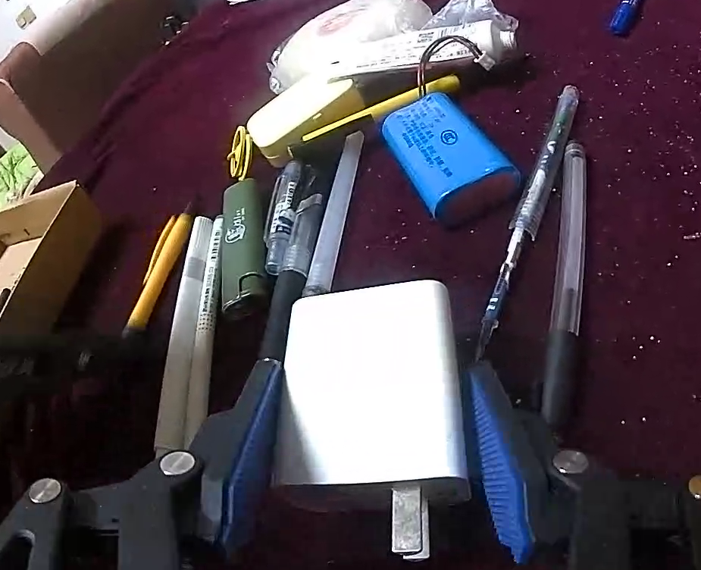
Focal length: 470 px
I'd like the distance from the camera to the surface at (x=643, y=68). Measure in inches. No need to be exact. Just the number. 7
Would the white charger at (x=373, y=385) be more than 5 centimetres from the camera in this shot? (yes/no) Yes
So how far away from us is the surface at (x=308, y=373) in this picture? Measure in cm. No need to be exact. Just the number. 11
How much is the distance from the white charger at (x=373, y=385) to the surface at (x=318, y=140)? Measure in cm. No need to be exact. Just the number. 14
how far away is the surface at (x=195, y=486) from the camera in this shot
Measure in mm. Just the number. 73
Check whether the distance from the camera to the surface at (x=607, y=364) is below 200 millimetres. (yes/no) Yes
